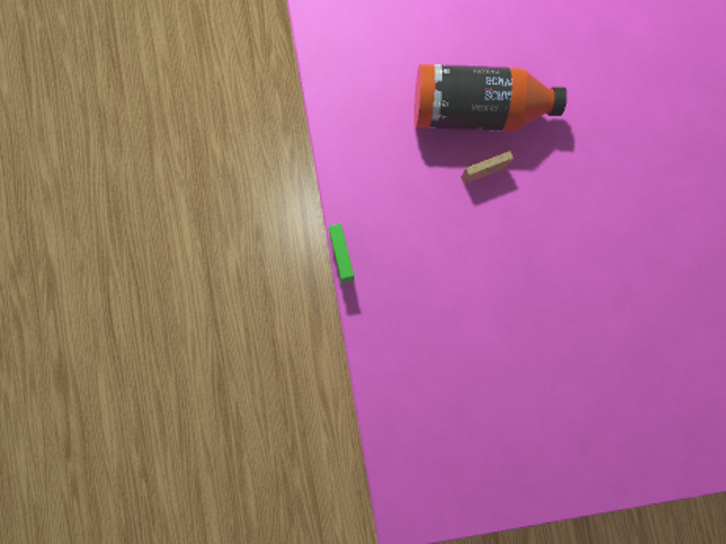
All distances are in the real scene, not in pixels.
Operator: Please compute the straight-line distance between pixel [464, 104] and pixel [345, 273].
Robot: Approx. 218 millimeters
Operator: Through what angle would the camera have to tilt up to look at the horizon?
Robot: Approx. 80°
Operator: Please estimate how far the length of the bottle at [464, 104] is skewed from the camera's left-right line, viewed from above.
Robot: Approx. 2°
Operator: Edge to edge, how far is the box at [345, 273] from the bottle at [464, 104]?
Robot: Approx. 138 millimeters
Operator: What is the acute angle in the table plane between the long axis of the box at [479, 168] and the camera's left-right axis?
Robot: Approx. 22°
